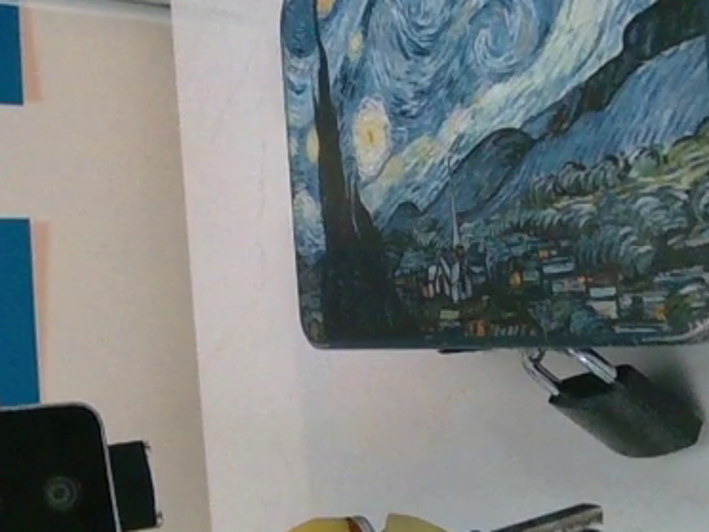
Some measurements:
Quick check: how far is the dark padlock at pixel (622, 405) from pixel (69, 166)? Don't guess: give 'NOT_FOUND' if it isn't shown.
roughly 623 mm
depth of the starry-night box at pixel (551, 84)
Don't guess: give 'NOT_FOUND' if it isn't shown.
roughly 150 mm
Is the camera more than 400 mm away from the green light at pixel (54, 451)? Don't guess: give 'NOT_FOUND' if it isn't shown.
NOT_FOUND
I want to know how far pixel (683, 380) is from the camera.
roughly 210 mm
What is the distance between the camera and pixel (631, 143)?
roughly 132 mm
